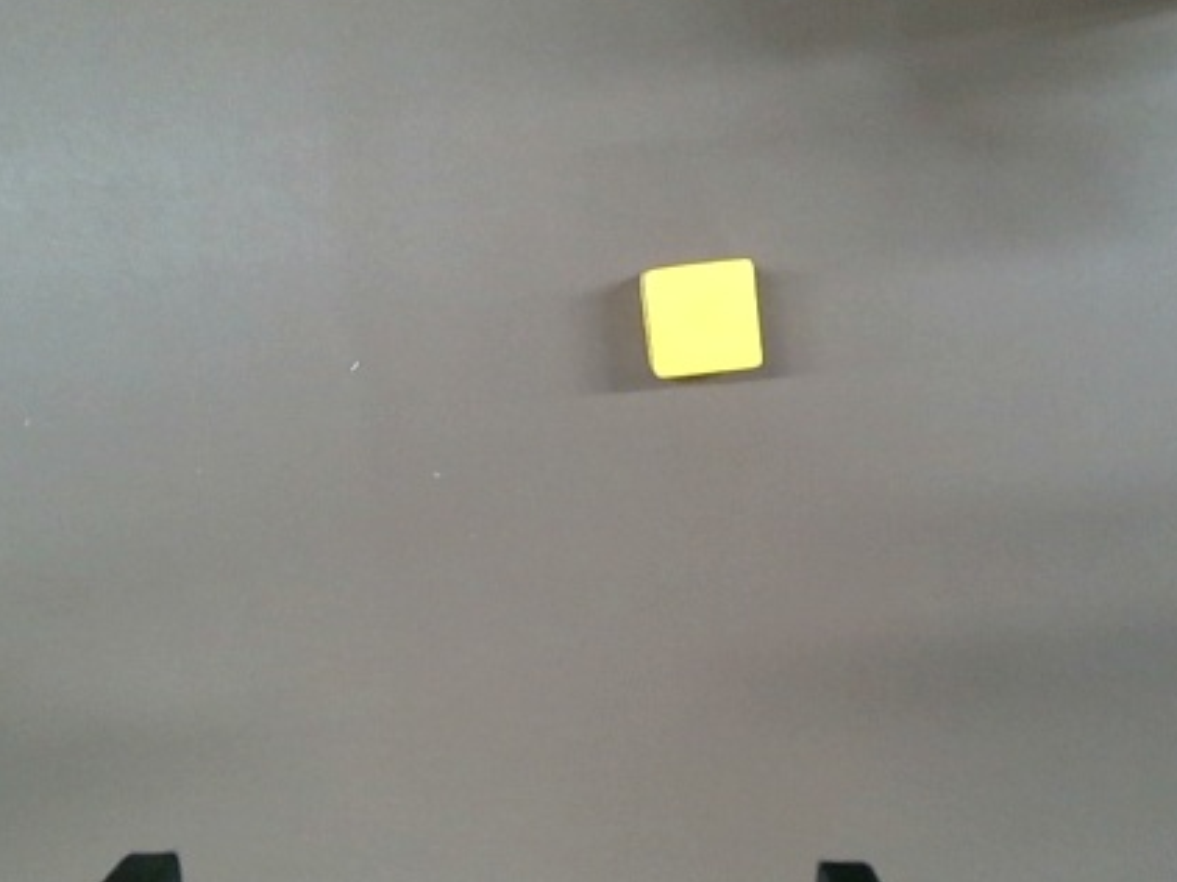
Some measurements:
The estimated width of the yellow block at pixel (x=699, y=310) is 5.1 cm.
